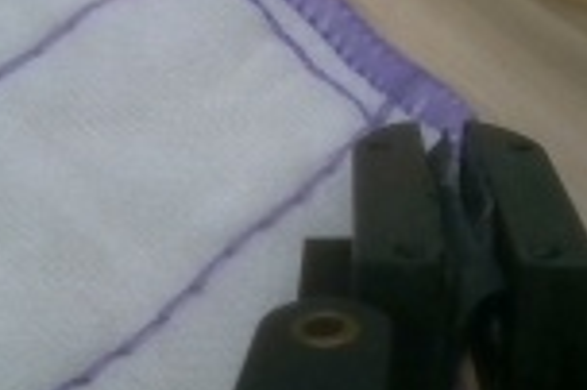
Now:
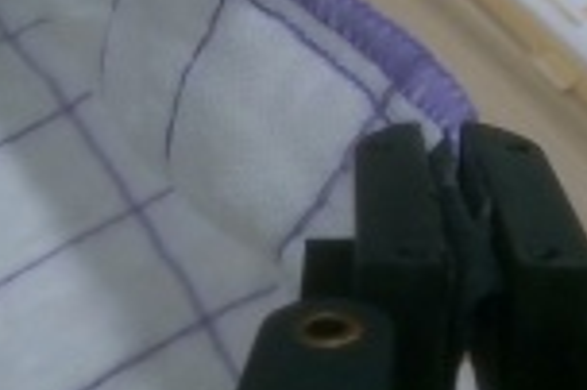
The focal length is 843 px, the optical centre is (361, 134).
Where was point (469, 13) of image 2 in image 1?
out of view
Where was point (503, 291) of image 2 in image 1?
on the gripper
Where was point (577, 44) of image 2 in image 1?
out of view
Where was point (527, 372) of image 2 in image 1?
on the gripper
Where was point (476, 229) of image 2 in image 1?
on the gripper
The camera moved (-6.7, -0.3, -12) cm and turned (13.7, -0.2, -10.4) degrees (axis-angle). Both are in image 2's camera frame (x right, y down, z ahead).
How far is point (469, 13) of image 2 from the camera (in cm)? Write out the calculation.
Match in image 1: out of view, so can't triangulate
Depth ≈ 30.0 cm
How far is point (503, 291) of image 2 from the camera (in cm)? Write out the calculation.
Match in image 1: it moves with the camera, so can't triangulate
Depth ≈ 7.8 cm
